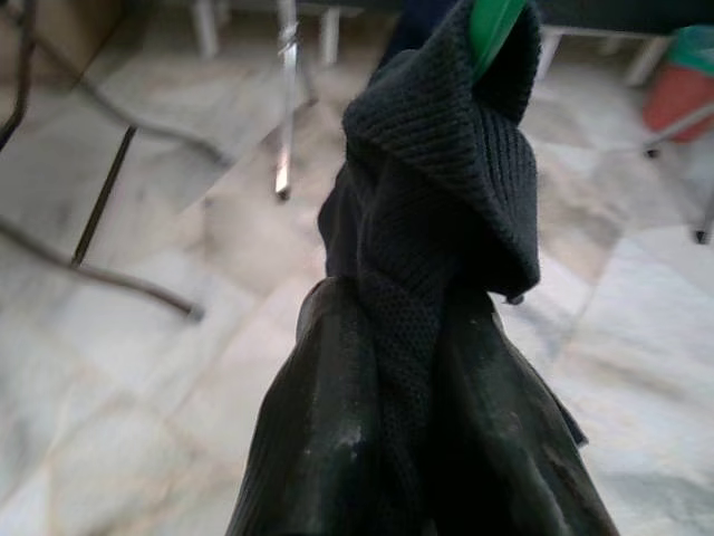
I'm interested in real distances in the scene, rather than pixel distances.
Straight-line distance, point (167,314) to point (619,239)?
105.5 centimeters
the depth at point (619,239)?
111.6 centimeters
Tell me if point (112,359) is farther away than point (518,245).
yes
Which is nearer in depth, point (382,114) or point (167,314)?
point (382,114)
